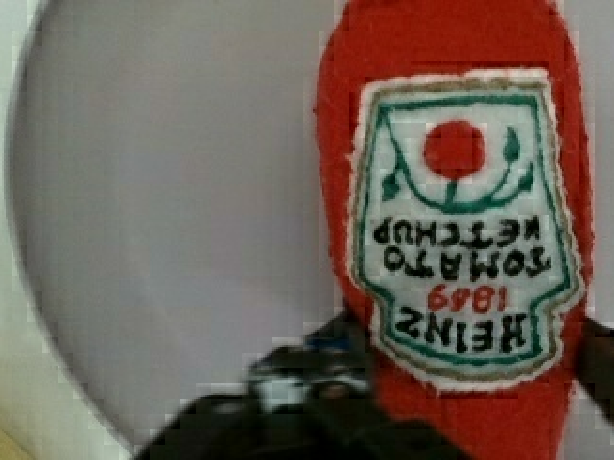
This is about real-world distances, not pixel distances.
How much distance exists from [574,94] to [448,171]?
3.4 centimetres

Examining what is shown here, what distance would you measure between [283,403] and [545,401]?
72 millimetres

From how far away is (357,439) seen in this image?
0.085 meters

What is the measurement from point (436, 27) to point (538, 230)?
0.052m

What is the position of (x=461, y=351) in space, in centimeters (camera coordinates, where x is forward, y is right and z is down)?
(13.9, 3.7, 2.9)

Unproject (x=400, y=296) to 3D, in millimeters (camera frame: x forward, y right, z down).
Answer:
(139, 22, 16)

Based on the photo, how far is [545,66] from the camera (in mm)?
129

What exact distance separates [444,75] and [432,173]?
22 millimetres

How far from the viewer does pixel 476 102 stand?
0.425 ft

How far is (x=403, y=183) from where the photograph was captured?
13.5 cm

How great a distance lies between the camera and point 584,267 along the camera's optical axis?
138mm

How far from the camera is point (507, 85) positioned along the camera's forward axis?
0.423ft

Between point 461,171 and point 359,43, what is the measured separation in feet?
0.125

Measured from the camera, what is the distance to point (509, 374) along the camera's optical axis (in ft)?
0.459

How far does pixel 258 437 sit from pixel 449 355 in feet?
0.181

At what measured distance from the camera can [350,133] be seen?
5.45 inches

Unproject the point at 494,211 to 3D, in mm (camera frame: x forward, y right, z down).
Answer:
(133, 43, -4)

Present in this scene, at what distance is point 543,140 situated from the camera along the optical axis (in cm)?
13.1
